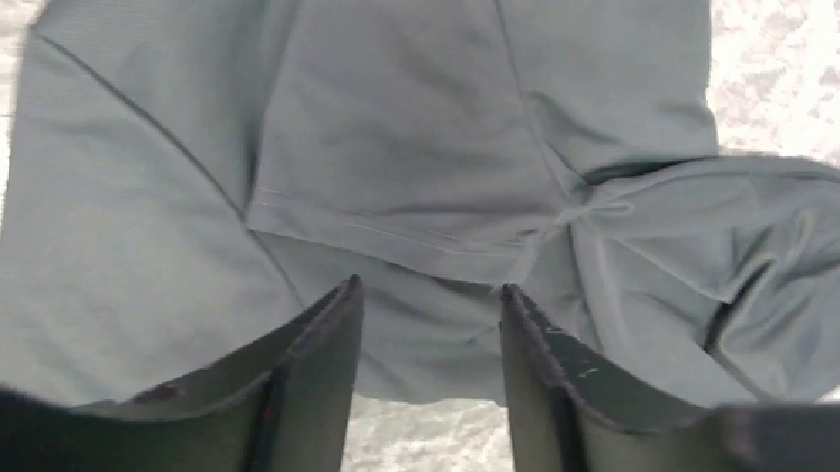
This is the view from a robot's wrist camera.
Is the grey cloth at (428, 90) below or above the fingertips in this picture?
In the picture, the grey cloth at (428, 90) is above the fingertips.
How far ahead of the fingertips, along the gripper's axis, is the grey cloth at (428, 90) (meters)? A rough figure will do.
0.12 meters or so.
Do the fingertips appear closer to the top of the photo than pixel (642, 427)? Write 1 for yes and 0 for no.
1.
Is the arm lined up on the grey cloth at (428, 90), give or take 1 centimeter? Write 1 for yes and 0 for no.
0
